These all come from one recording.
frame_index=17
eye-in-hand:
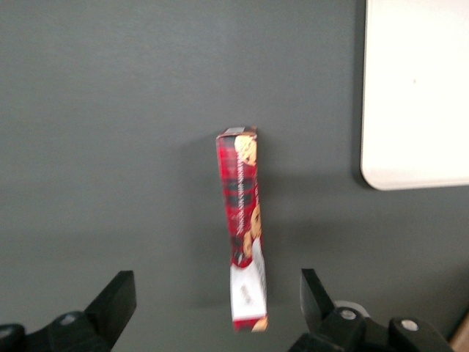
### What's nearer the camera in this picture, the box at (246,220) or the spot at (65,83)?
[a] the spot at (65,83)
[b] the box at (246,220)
[b] the box at (246,220)

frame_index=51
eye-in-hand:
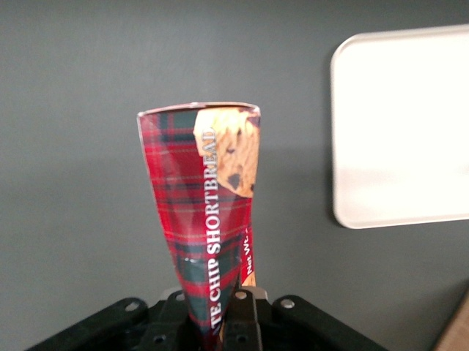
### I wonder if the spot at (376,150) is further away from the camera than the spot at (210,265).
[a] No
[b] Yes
[b] Yes

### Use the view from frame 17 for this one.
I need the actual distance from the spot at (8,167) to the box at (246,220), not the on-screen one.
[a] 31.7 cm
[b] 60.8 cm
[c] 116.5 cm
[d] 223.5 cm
[a] 31.7 cm

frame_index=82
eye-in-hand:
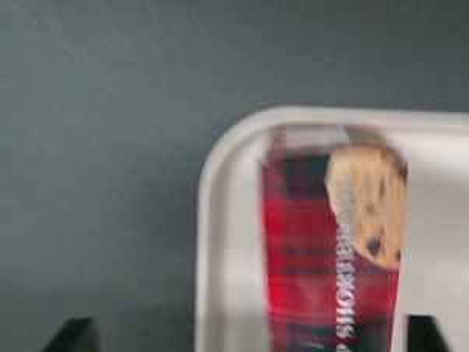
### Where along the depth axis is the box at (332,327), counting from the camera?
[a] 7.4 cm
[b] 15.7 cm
[b] 15.7 cm

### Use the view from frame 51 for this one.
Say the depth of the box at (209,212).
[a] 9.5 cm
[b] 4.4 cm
[a] 9.5 cm

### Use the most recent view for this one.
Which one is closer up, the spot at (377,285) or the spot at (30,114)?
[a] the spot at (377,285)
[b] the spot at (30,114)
[a] the spot at (377,285)

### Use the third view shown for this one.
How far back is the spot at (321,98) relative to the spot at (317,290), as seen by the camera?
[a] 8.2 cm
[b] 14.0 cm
[a] 8.2 cm

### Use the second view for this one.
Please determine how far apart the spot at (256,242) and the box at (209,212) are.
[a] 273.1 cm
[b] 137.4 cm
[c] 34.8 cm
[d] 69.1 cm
[c] 34.8 cm

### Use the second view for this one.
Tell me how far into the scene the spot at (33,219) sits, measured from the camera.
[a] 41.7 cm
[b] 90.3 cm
[a] 41.7 cm

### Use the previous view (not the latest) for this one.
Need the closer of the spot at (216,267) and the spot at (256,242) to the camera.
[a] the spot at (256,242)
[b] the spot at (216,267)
[b] the spot at (216,267)

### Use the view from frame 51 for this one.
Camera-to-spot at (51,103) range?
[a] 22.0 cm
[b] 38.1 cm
[b] 38.1 cm

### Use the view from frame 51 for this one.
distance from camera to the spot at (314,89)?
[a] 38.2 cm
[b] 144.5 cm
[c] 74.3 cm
[a] 38.2 cm

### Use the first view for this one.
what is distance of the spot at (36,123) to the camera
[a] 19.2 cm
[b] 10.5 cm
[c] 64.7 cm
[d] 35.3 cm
[d] 35.3 cm

